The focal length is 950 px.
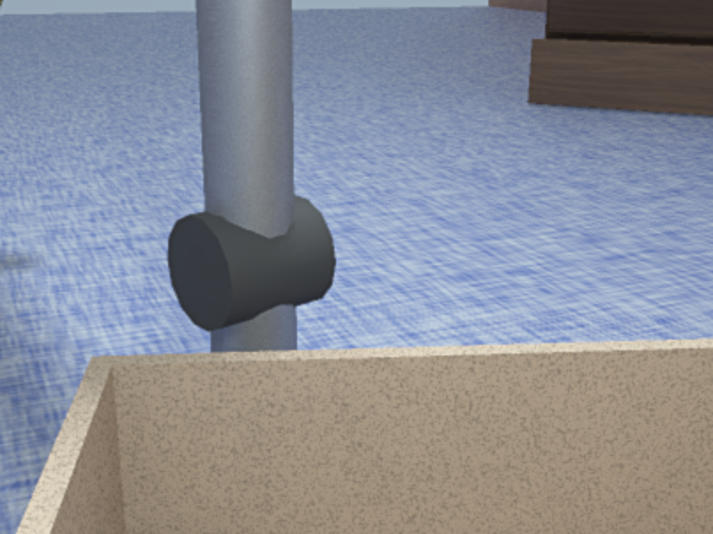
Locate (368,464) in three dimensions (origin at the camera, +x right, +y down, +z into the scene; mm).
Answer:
(6, 95, 459)

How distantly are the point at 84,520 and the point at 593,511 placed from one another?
0.835 feet

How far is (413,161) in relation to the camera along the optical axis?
1406 millimetres

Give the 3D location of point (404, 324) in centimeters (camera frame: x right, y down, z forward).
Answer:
(4.0, 4.8, 80.0)

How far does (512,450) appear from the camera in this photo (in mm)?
464

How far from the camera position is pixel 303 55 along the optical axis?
2.746 meters

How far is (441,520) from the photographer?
0.473 meters

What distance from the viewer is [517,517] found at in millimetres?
477

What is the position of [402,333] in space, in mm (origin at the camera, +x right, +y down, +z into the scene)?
(38, 55, 781)

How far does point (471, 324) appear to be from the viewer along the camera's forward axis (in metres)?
0.801

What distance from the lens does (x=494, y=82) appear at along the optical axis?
224.2 cm

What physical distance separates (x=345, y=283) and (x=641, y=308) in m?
0.268

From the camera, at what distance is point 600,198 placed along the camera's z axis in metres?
1.207

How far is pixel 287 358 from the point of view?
440 millimetres
